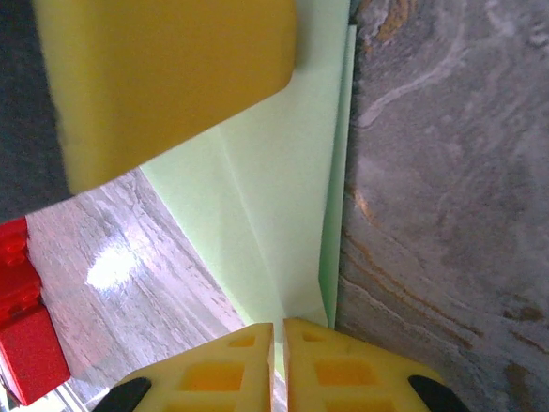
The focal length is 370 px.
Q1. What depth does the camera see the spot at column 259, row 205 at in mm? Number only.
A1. 86

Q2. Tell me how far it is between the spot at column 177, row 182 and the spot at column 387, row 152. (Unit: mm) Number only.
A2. 61

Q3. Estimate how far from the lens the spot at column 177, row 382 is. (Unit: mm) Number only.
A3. 63

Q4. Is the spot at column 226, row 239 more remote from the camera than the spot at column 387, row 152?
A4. yes

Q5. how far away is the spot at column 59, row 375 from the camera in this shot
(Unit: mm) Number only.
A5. 255

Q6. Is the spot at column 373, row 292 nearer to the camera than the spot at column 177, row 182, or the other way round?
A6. spot at column 373, row 292

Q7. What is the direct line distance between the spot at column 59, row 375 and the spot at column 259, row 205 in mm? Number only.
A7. 253

